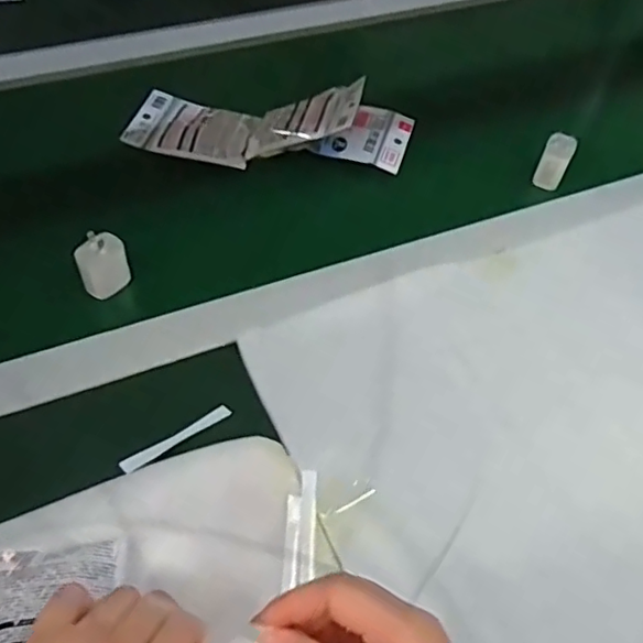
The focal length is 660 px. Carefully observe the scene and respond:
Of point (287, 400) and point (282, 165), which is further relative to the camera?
point (282, 165)

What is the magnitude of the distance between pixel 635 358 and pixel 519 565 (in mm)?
211

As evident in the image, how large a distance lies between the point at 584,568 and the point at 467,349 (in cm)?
18.6

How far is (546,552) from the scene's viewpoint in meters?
0.464

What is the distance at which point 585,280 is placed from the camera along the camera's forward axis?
1.992 feet

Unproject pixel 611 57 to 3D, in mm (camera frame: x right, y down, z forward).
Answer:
(533, -484, 1223)

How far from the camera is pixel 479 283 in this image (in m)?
0.599

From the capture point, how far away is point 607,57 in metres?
1.221

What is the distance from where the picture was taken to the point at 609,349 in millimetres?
557

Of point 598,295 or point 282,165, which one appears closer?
point 598,295

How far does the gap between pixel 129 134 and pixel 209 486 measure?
41.7cm

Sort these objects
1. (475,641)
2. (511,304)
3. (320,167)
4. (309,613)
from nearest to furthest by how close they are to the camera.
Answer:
(309,613) < (475,641) < (511,304) < (320,167)

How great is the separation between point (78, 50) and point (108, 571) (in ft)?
2.101

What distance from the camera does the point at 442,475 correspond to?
49.7 centimetres

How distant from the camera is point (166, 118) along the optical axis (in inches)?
29.36

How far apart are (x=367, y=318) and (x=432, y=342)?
2.40 inches

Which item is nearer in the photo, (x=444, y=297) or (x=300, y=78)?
(x=444, y=297)

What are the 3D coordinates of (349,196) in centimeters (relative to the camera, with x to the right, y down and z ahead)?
(3.0, -13.6, 71.9)

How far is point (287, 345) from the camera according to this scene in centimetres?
56.8

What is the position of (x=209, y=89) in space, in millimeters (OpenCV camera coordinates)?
(-164, -339, 971)

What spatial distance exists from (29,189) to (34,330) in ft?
0.579

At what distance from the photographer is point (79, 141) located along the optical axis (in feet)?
2.393

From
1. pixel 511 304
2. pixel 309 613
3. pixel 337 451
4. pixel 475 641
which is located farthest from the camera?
pixel 511 304
